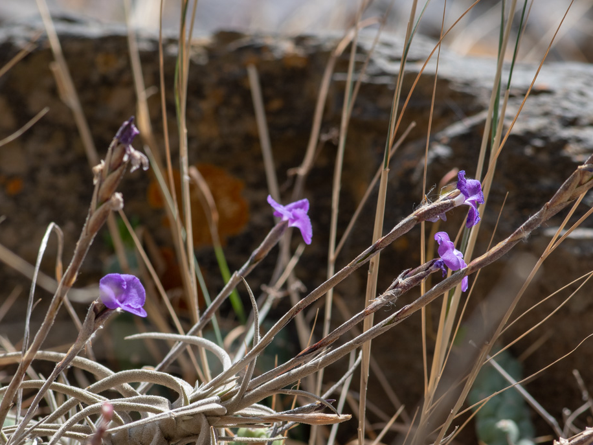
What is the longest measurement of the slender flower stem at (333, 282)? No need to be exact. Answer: My estimate is 9 cm.
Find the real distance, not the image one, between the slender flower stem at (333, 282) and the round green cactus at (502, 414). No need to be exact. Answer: It comes to 22 cm.
